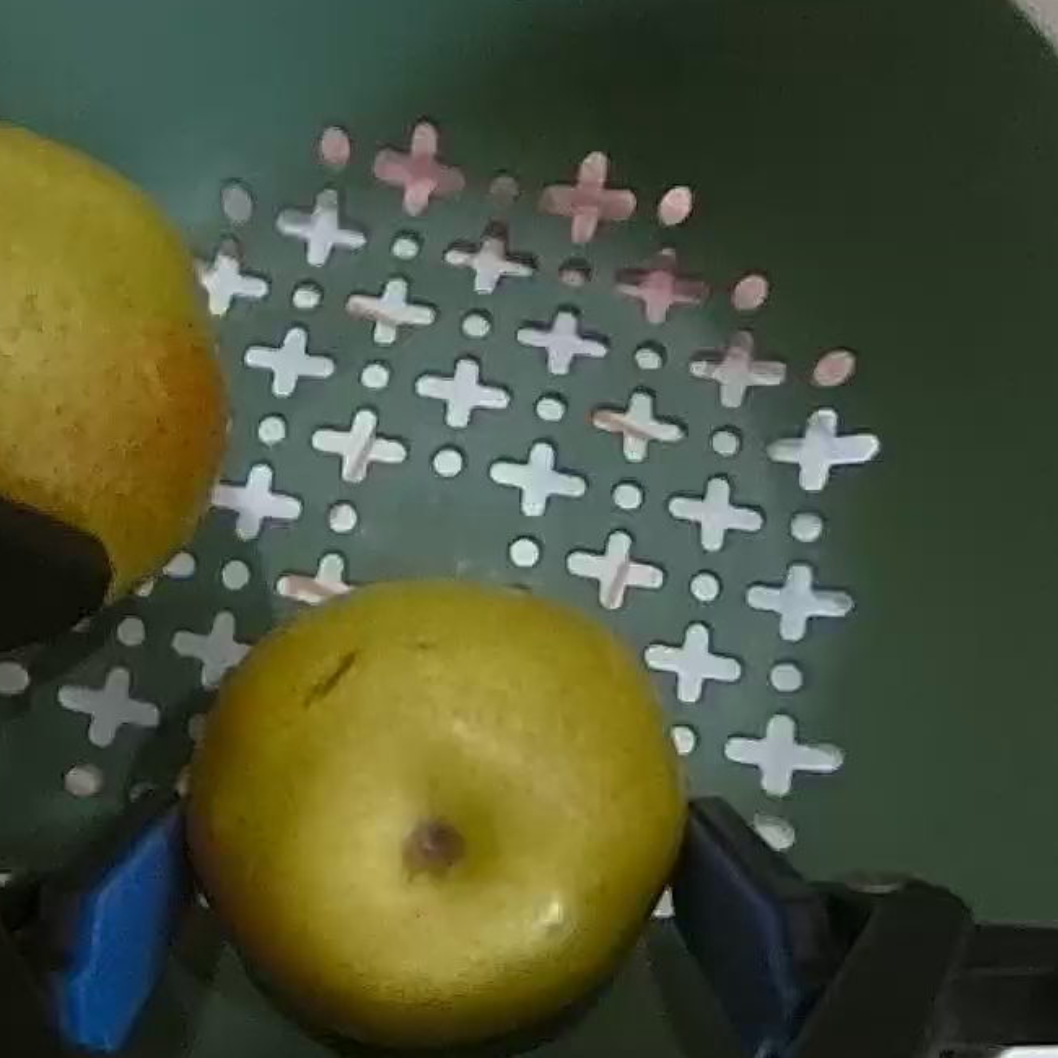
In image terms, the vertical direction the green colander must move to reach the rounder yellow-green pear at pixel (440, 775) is down.
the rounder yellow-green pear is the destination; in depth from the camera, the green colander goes closer
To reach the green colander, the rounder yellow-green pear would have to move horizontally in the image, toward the right.
